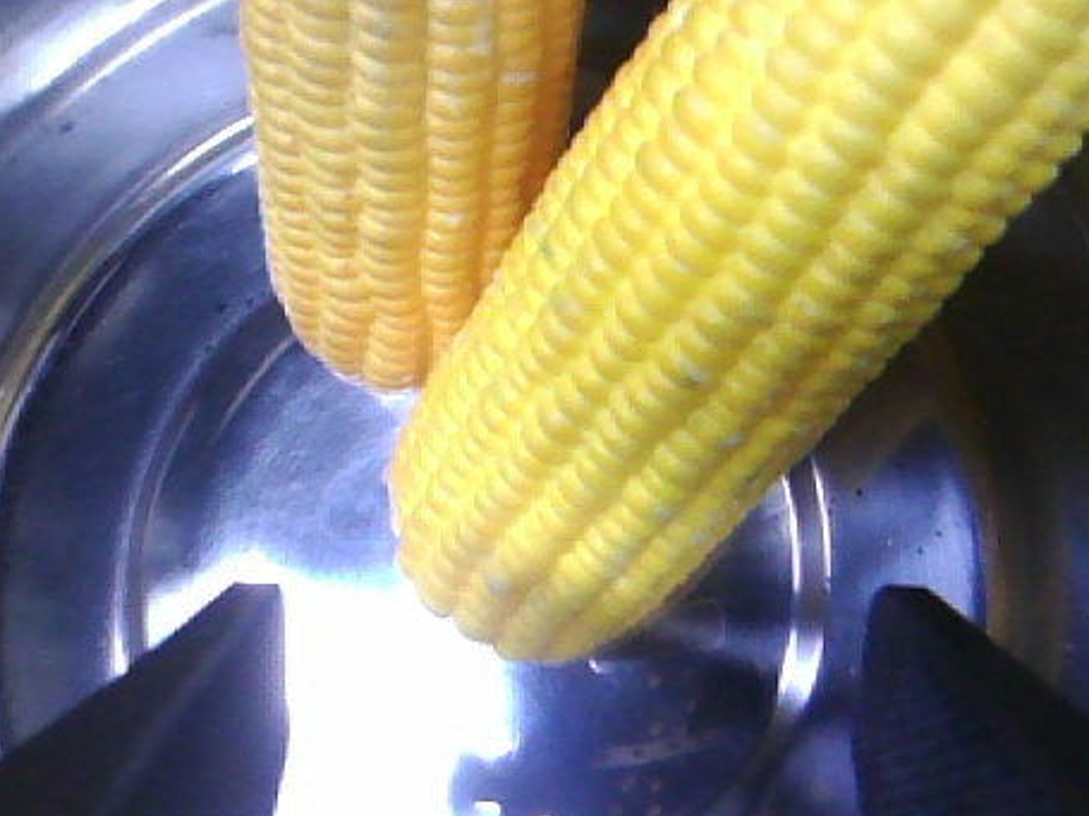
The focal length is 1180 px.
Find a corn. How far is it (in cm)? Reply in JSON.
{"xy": [884, 58], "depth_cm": 12.5}
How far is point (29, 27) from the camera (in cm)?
19.2
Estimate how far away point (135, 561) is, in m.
0.233
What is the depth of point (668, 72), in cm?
14.5
